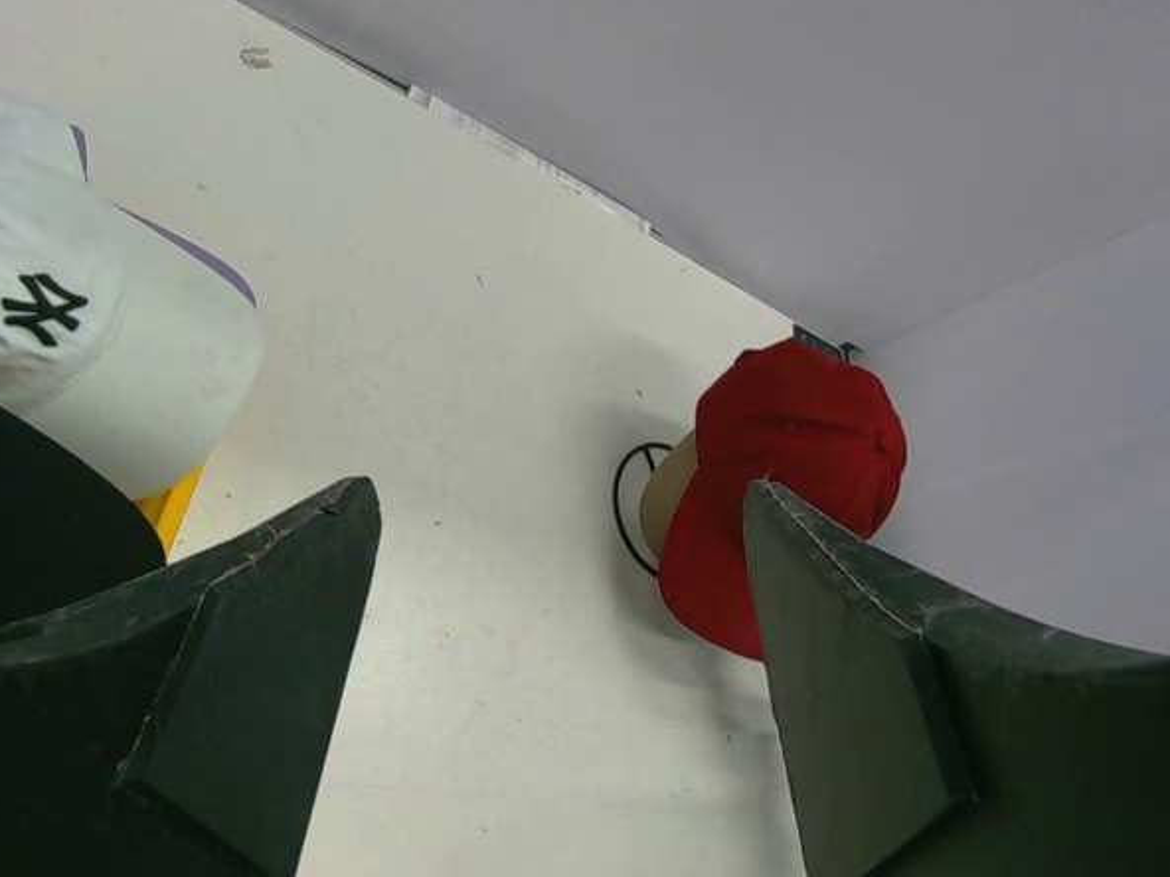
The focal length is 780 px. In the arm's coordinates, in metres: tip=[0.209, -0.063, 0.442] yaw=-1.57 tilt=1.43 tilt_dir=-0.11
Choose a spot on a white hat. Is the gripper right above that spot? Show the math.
White hat: pixel (115, 334)
Spot straight below the gripper: (104, 716)
Error right in the picture ~ -0.066 m
Error up in the picture ~ 0.177 m
Picture right, in the arm's axes = (cos(yaw), sin(yaw)) = (cos(-1.57), sin(-1.57)) = (0.001, -1.000)
Picture up, in the arm's axes = (-sin(yaw), cos(yaw)) = (1.000, 0.001)
Move = error right * picture right + error up * picture up = -0.066 * (0.001, -1.000) + 0.177 * (1.000, 0.001) = (0.177, 0.066) m
New position = tip + move = (0.209, -0.063) + (0.177, 0.066) = (0.386, 0.003) m
Length of the move = sqrt(0.177**2 + 0.066**2) = 0.189 m
Lined up (within 0.02 m)? 0.189 >= 0.02, so no
